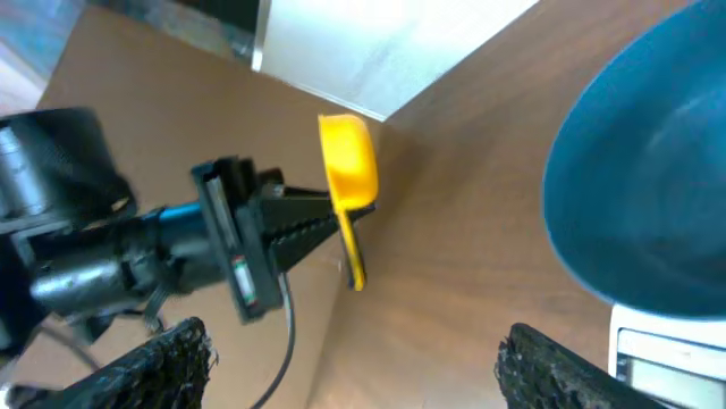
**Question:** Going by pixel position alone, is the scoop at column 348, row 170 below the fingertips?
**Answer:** no

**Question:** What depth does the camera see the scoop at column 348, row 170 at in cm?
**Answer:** 21.8

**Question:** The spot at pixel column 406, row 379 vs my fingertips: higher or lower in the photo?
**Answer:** lower

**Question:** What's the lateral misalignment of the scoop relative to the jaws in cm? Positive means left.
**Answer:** 0.7

